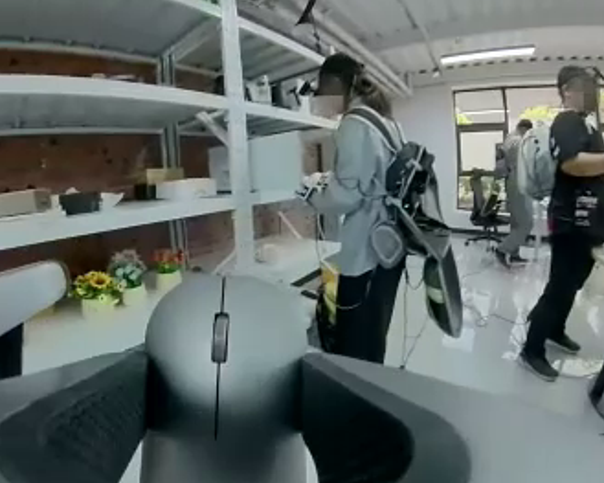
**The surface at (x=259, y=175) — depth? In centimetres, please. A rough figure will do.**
122 cm.

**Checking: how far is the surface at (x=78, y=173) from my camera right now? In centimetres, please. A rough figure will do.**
106 cm.

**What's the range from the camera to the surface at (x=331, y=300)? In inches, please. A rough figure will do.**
70 in.

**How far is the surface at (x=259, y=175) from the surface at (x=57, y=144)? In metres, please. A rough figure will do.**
1.02 m.

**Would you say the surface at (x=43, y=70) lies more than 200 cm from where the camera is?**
No.

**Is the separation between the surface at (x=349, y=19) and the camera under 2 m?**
No.

